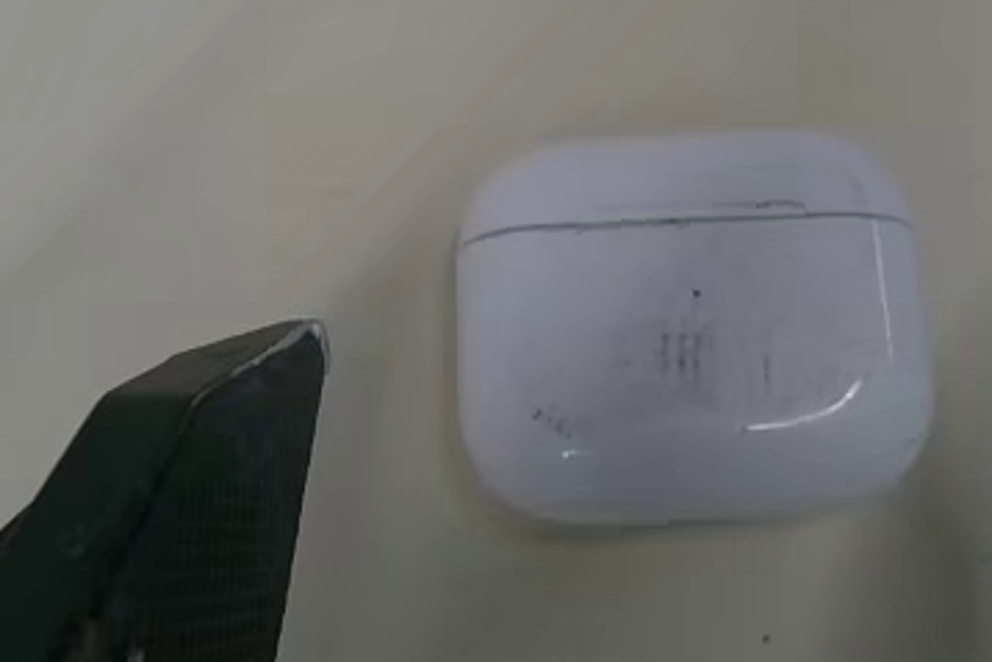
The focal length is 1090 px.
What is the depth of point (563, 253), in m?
0.107
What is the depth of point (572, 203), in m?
0.109
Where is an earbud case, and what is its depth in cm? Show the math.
Pixel: (694, 319)
Endpoints: (456, 340), (926, 316)
Size in pixels = √((926 − 456)² + (340 − 316)²) = 471 px
True size ≈ 4.7 cm
Distance = focal length × true size ÷ size in pixels = 1090 × 4.7 ÷ 471 = 10.9 cm
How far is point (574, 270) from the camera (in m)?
0.106
